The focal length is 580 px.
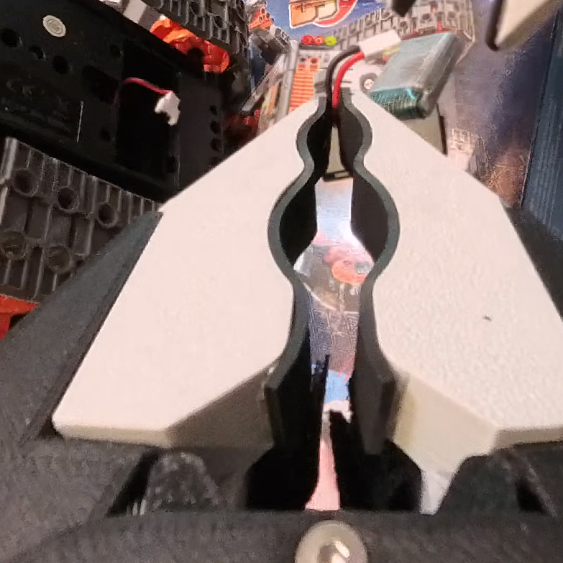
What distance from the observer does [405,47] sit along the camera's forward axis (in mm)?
211

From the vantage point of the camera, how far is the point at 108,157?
0.178 metres

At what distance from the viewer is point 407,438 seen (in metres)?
0.076

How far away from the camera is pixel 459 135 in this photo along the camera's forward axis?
207mm

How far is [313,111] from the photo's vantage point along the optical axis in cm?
11.8

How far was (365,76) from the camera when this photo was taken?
0.215 meters

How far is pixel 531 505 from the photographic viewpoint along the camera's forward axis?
0.062 metres

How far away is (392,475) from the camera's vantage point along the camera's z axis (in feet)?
0.633
